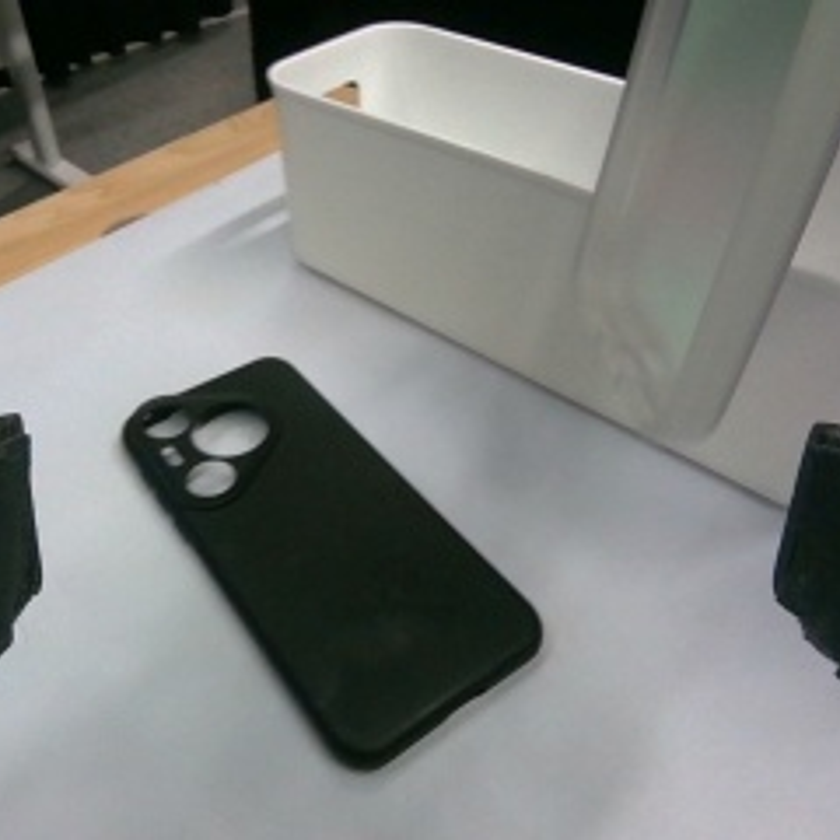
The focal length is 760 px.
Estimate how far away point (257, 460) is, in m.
0.280
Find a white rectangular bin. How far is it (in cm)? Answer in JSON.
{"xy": [435, 190], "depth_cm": 29.3}
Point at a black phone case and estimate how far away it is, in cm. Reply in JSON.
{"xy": [330, 551], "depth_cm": 25.3}
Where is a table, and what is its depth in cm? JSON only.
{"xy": [614, 558], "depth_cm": 26.2}
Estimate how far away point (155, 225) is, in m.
0.418
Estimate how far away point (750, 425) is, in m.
0.258
